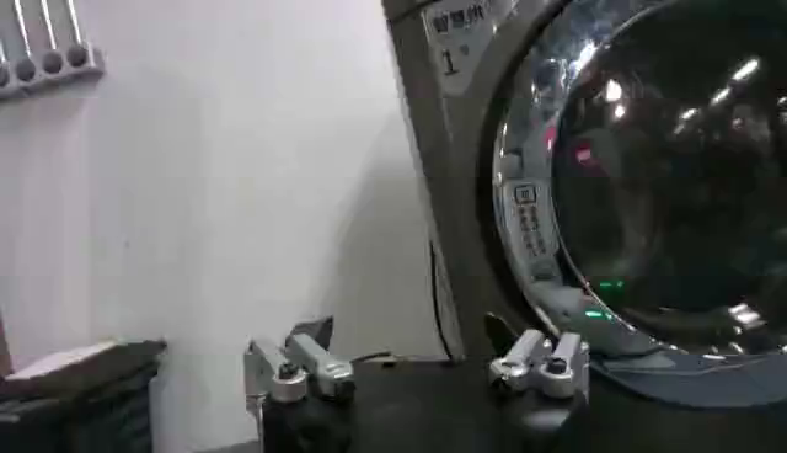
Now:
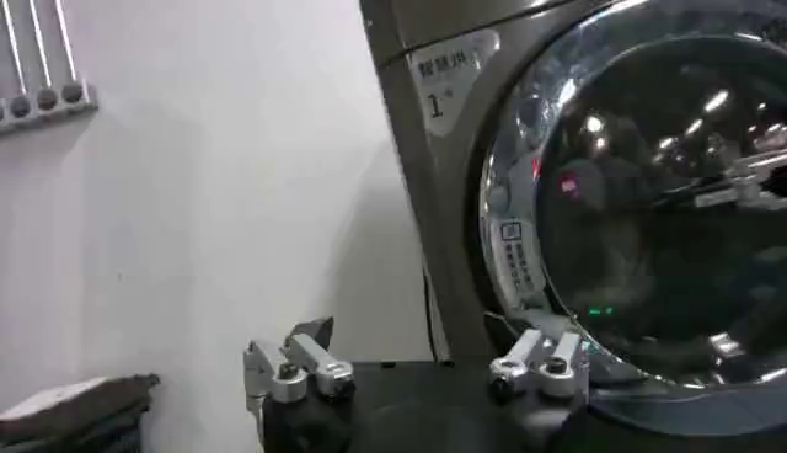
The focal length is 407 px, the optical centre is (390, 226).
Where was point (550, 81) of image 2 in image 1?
[571, 38]
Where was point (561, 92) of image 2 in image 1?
[581, 52]
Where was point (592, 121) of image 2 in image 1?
[611, 86]
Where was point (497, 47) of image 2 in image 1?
[517, 1]
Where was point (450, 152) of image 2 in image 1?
[464, 113]
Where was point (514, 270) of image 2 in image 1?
[527, 234]
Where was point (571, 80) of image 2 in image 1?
[592, 39]
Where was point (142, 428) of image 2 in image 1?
[150, 390]
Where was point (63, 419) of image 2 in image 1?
[74, 380]
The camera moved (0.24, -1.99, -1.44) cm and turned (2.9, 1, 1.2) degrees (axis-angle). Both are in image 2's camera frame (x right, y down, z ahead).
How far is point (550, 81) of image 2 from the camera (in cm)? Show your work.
Same point in image 1: (571, 38)
Lens distortion: small
Without the rotation = (571, 38) rotated by (-2.9, -1, -1.2) degrees = (555, 60)
Shift in y = 60 - 81 = -21 px
Pixels from centre = 60 - 226 = -166 px
Depth = (focal length * move down - pixels from centre * move ahead) / shift = (407 * (-1.99) - (-166) * (-1.44)) / (-21) = (-809.93 - 239.04) / (-21) = -1048.97 / (-21) = 50.0 cm
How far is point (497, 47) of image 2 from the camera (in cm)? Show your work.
Same point in image 1: (517, 1)
Lens distortion: small
Without the rotation = (517, 1) rotated by (-2.9, -1, -1.2) degrees = (502, 26)
Shift in y = 26 - 47 = -21 px
Pixels from centre = 26 - 226 = -200 px
Depth = (focal length * move down - pixels from centre * move ahead) / shift = (407 * (-1.99) - (-200) * (-1.44)) / (-21) = (-809.93 - 288) / (-21) = -1097.93 / (-21) = 52.3 cm
